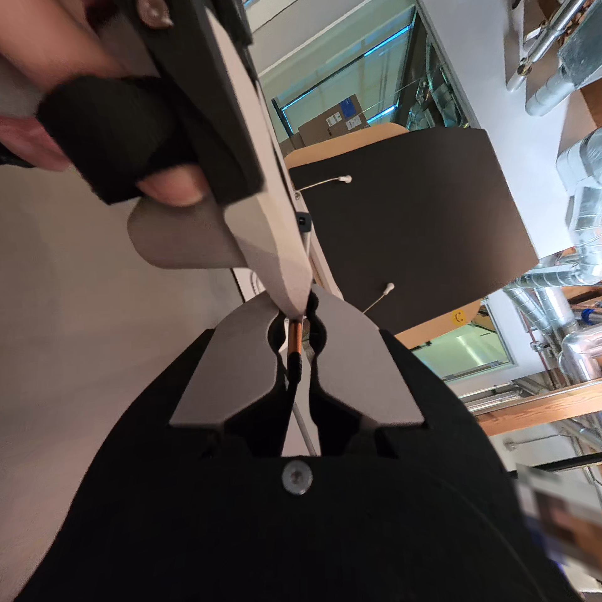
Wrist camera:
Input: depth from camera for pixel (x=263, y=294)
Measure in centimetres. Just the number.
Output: 11.8
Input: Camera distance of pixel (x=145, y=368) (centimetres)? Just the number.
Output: 20.0
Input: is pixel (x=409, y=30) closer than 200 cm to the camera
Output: No.
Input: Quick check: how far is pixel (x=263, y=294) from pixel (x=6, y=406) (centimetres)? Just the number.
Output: 13.9
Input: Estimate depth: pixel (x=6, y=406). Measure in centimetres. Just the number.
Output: 12.4
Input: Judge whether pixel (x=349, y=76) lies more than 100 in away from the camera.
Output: Yes.
